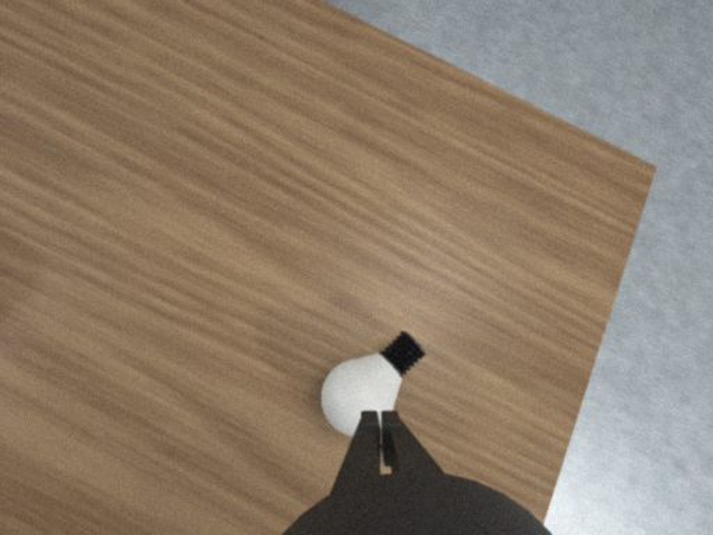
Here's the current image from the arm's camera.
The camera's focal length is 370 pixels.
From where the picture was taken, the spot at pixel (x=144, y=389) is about 28.3 centimeters away.
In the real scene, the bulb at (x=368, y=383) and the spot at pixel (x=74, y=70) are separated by 37.7 centimeters, point to point.
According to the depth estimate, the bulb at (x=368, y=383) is 25.0 centimeters from the camera.
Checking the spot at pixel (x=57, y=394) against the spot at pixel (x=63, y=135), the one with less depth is the spot at pixel (x=57, y=394).
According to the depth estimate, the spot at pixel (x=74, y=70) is 33.4 centimeters from the camera.
